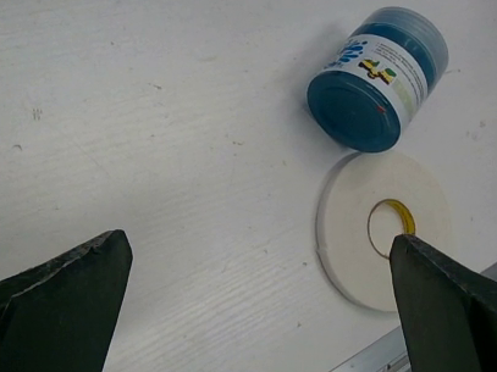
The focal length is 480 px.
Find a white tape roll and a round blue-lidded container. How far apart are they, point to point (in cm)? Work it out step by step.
White tape roll: pixel (391, 181), depth ≈ 33.4 cm
Round blue-lidded container: pixel (366, 95), depth ≈ 27.2 cm
Offset in the image plane ≈ 5.6 cm
Depth offset = 33.4 - 27.2 = 6.2 cm
Total distance = √(offset in the image plane² + depth offset²) = √(5.6² + 6.2²) = 8.4 cm
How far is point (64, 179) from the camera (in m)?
0.248
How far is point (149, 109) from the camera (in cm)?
27.3
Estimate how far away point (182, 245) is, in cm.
27.1
